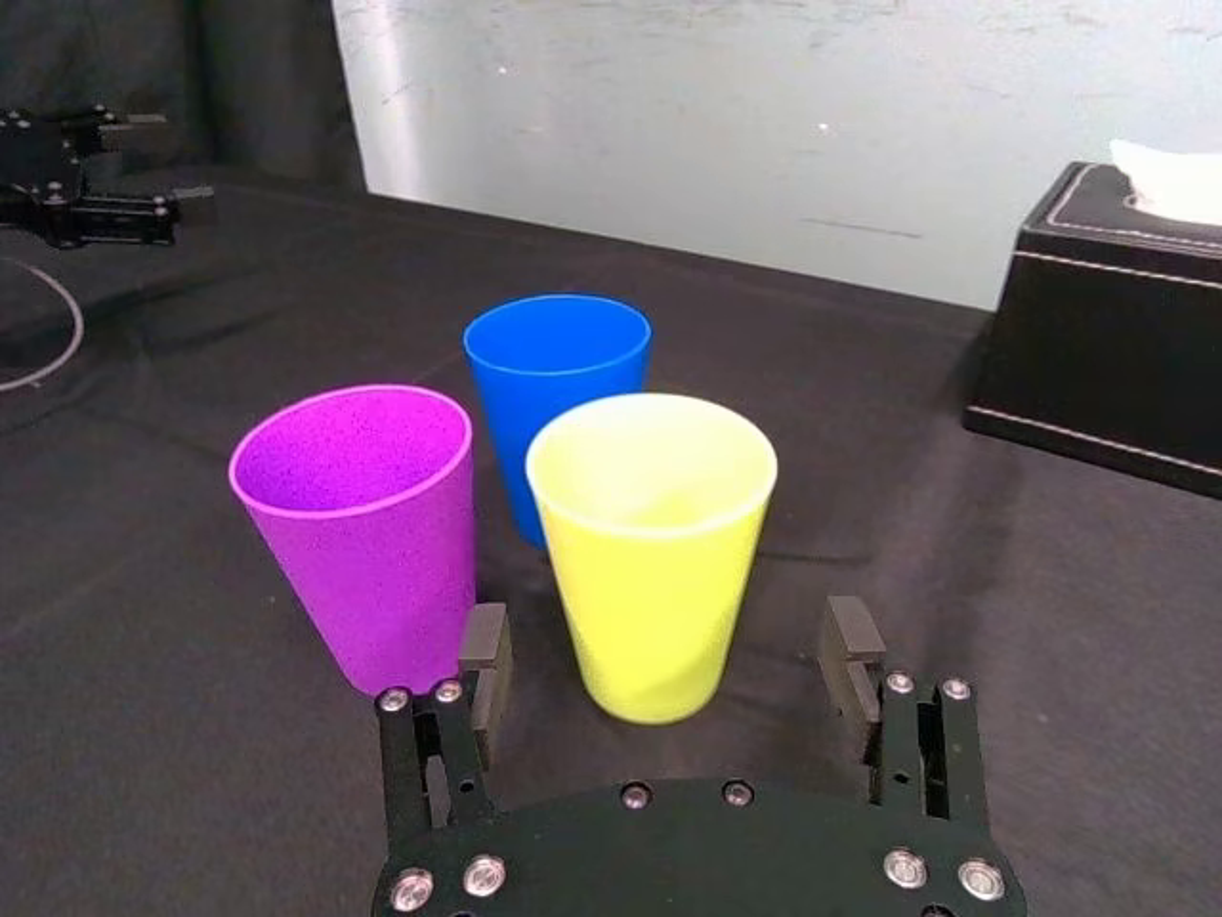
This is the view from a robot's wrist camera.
the yellow-green cup at pixel column 650, row 554 to the purple cup at pixel column 365, row 535 dist:
7.0 cm
the yellow-green cup at pixel column 650, row 554 length estimate:
9.1 cm
the yellow-green cup at pixel column 650, row 554 width (real):
5.3 cm
lens-to-yellow-green cup at pixel column 650, row 554 distance:
16.7 cm
